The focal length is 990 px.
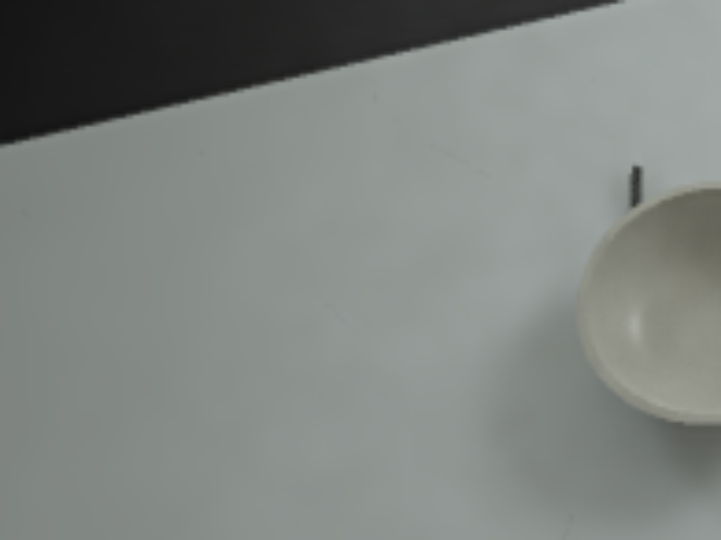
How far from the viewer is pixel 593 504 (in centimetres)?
28.4

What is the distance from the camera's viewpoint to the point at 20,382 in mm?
398

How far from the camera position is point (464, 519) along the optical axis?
0.982 feet

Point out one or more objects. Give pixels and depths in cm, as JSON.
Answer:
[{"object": "bowl", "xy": [715, 301], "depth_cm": 29.5}]

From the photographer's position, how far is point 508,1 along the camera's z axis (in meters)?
0.410

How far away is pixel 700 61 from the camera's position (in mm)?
352
